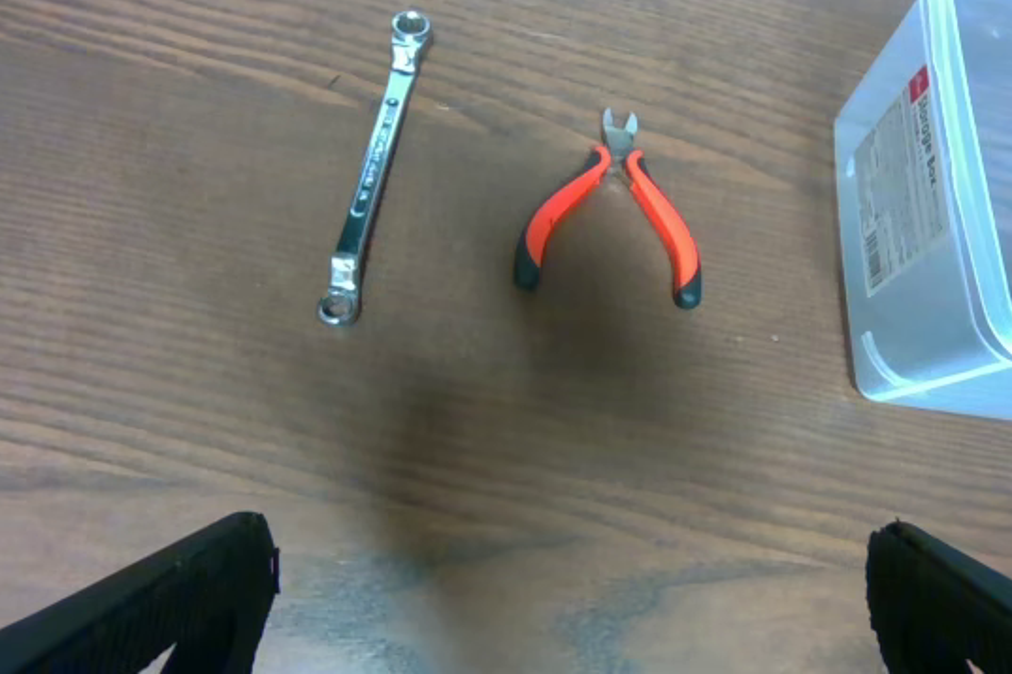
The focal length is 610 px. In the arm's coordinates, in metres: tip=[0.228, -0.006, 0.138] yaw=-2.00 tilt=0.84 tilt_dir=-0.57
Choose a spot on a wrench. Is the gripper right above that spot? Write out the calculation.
Wrench: pixel (336, 315)
Spot straight below the gripper: (506, 563)
Error right in the image ≈ -0.075 m
Error up in the image ≈ 0.095 m
Image right, in the arm's axes = (cos(yaw), sin(yaw)) = (cos(-2.00), sin(-2.00)) = (-0.416, -0.909)
Image up, in the arm's axes = (-sin(yaw), cos(yaw)) = (0.909, -0.416)
Move = error right × image right + error up × image up = -0.075 × (-0.416, -0.909) + 0.095 × (0.909, -0.416) = (0.118, 0.029) m
New position = tip + move = (0.228, -0.006) + (0.118, 0.029) = (0.346, 0.023) m
Distance to move = √(0.118² + 0.029²) = 0.122 m
Lined up (within 0.02 m)? 0.122 ≥ 0.02, so no
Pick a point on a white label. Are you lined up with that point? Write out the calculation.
White label: pixel (897, 162)
Spot straight below the gripper: (506, 563)
Error right in the image ≈ 0.137 m
Error up in the image ≈ 0.145 m
Image right, in the arm's axes = (cos(yaw), sin(yaw)) = (cos(-2.00), sin(-2.00)) = (-0.416, -0.909)
Image up, in the arm's axes = (-sin(yaw), cos(yaw)) = (0.909, -0.416)
Move = error right × image right + error up × image up = 0.137 × (-0.416, -0.909) + 0.145 × (0.909, -0.416) = (0.075, -0.185) m
New position = tip + move = (0.228, -0.006) + (0.075, -0.185) = (0.303, -0.191) m
Distance to move = √(0.075² + (-0.185)²) = 0.200 m
Lined up (within 0.02 m)? 0.200 ≥ 0.02, so no
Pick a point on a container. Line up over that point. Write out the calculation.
Container: pixel (1003, 128)
Spot straight below the gripper: (506, 563)
Error right in the image ≈ 0.269 m
Error up in the image ≈ 0.235 m
Image right, in the arm's axes = (cos(yaw), sin(yaw)) = (cos(-2.00), sin(-2.00)) = (-0.416, -0.909)
Image up, in the arm's axes = (-sin(yaw), cos(yaw)) = (0.909, -0.416)
Move = error right × image right + error up × image up = 0.269 × (-0.416, -0.909) + 0.235 × (0.909, -0.416) = (0.102, -0.342) m
New position = tip + move = (0.228, -0.006) + (0.102, -0.342) = (0.330, -0.348) m
Distance to move = √(0.102² + (-0.342)²) = 0.357 m
Lined up to begin with (within 0.02 m)? 0.357 ≥ 0.02, so no
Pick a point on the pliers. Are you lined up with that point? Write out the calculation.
Pliers: pixel (613, 153)
Spot straight below the gripper: (506, 563)
Error right in the image ≈ 0.042 m
Error up in the image ≈ 0.192 m
Image right, in the arm's axes = (cos(yaw), sin(yaw)) = (cos(-2.00), sin(-2.00)) = (-0.416, -0.909)
Image up, in the arm's axes = (-sin(yaw), cos(yaw)) = (0.909, -0.416)
Move = error right × image right + error up × image up = 0.042 × (-0.416, -0.909) + 0.192 × (0.909, -0.416) = (0.157, -0.118) m
New position = tip + move = (0.228, -0.006) + (0.157, -0.118) = (0.385, -0.124) m
Distance to move = √(0.157² + (-0.118)²) = 0.196 m
Lined up (within 0.02 m)? 0.196 ≥ 0.02, so no
